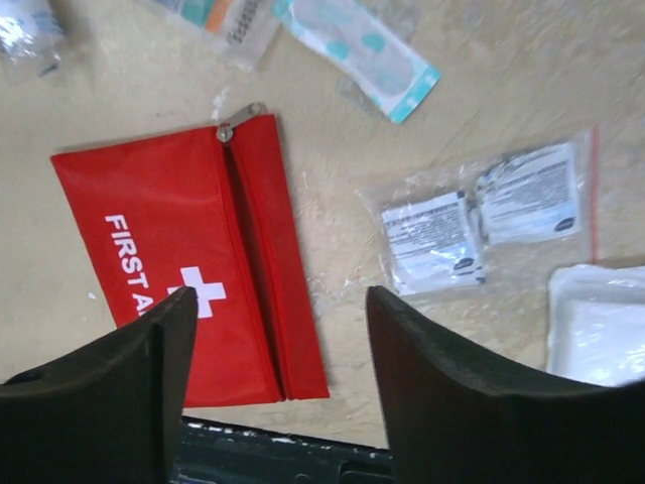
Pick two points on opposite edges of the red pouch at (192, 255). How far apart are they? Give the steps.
True span ~ 18.4 cm
Edges: (162, 135), (231, 405)
Span in the image = sqrt((231 - 162)**2 + (405 - 135)**2) = 279 px
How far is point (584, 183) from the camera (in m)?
0.229
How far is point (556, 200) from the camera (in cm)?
23.2
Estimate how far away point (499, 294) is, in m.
0.264
